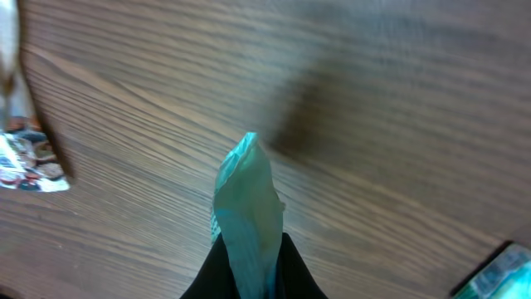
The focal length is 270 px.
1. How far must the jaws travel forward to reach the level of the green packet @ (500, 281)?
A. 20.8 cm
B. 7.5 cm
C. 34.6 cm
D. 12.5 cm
B.
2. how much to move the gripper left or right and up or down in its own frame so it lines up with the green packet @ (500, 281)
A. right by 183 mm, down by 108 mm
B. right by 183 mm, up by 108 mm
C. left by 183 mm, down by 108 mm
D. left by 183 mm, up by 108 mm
A.
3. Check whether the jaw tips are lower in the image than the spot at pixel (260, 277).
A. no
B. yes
A.
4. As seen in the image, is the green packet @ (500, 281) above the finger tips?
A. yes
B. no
B.
